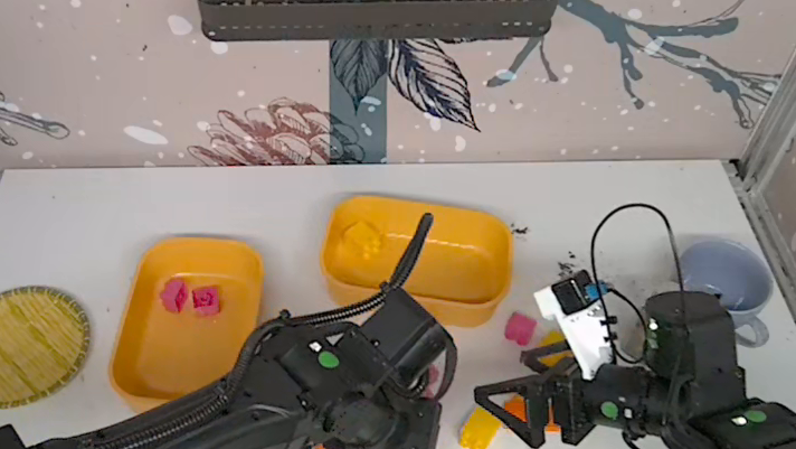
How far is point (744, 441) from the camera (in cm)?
60.3
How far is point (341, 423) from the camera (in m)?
0.580
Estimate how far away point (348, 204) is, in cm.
115.8
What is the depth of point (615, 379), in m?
0.728
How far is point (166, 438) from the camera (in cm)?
49.4
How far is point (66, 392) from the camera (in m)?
0.995
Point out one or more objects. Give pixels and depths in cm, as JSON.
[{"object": "yellow lego hollow brick", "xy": [361, 236], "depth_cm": 113.3}]
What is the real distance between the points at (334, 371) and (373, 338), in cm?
6.6
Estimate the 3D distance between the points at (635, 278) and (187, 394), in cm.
78.4
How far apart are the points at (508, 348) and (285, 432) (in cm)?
55.3
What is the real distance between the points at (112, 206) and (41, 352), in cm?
27.3
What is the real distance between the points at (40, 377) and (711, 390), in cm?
74.7
